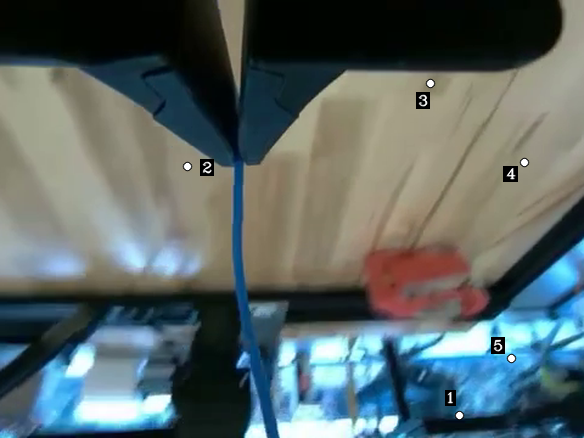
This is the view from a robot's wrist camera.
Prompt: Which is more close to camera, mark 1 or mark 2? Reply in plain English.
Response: Checking mark 1 against mark 2, the one with less depth is mark 2.

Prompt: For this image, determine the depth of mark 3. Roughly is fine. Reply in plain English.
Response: The depth of mark 3 is 27 centimeters.

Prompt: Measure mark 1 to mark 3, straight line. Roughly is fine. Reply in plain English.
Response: Mark 1 and mark 3 are 174 centimeters apart.

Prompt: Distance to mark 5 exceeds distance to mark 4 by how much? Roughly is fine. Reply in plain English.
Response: Behind mark 4, at a greater camera distance, sits mark 5, by 287 centimeters.

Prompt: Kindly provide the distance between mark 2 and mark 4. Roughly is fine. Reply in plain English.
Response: Taking depth into account, mark 2 and mark 4 are 29 centimeters apart.

